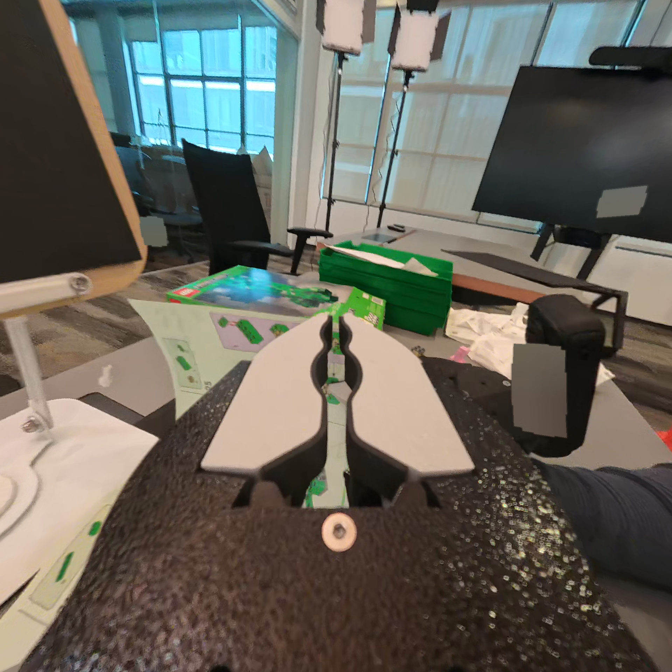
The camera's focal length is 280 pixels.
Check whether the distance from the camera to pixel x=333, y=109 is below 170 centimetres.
No
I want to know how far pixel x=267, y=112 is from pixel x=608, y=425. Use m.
5.148 metres
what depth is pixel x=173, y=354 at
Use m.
0.211 metres
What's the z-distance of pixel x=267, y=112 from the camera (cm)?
406.8 centimetres
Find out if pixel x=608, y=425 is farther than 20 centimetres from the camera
Yes
